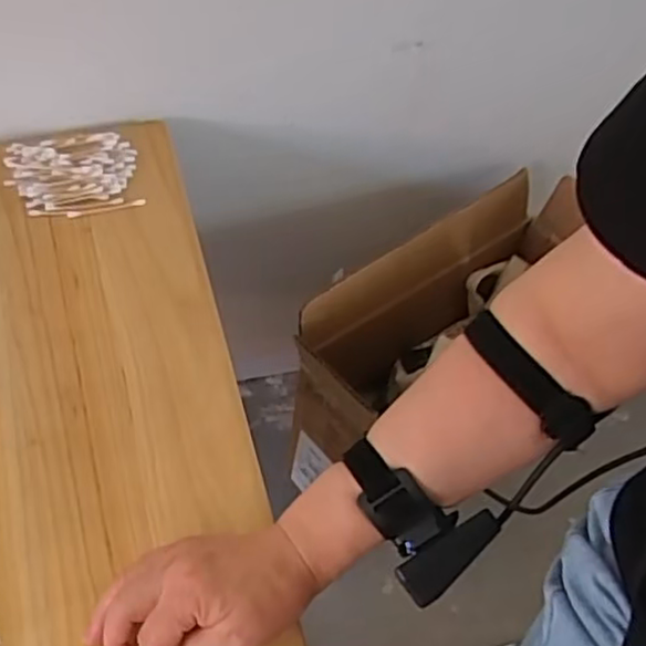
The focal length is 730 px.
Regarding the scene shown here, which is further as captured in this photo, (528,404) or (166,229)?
(166,229)

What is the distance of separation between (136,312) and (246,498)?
19.1 centimetres

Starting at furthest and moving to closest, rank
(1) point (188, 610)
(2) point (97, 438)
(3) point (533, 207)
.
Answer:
(3) point (533, 207)
(2) point (97, 438)
(1) point (188, 610)

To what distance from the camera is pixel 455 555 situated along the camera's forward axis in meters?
0.439

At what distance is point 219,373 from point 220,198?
1.081 ft

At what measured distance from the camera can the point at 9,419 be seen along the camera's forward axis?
20.39 inches

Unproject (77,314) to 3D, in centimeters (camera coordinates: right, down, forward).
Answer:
(-20.3, -0.6, 58.6)

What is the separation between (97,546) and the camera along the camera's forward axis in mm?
464

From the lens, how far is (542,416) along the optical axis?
16.97 inches

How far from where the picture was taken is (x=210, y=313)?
0.591m

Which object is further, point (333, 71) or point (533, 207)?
point (533, 207)

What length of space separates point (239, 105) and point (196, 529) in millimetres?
455

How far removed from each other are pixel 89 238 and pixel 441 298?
0.478 m

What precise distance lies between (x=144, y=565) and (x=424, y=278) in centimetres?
54.0

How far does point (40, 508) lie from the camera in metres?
0.479

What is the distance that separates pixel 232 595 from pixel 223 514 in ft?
0.305

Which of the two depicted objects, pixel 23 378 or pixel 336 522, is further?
pixel 23 378

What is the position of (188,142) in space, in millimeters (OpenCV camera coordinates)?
(-142, -182, 768)

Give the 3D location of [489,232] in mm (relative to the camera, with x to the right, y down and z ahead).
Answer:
(192, -101, 926)

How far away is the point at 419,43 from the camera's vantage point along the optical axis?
2.542 ft

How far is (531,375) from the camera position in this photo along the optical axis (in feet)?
1.415

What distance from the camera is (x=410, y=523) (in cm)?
43.4

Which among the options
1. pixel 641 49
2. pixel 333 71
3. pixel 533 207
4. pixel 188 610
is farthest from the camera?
pixel 533 207
